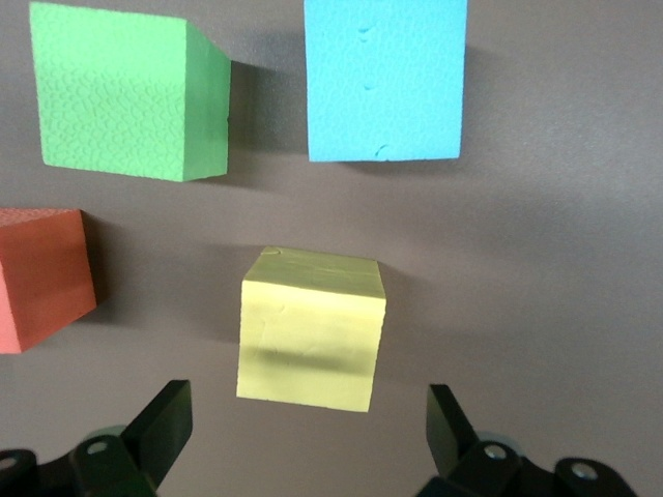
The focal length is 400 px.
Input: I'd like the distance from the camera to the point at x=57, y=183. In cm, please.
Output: approx. 22.9 cm
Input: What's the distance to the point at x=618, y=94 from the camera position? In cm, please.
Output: approx. 20.2 cm
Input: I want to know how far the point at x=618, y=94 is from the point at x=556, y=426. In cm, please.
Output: approx. 20.0 cm
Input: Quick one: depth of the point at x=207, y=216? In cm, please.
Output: approx. 22.9 cm
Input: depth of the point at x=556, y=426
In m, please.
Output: approx. 0.256 m
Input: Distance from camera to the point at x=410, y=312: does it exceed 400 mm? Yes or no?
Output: no
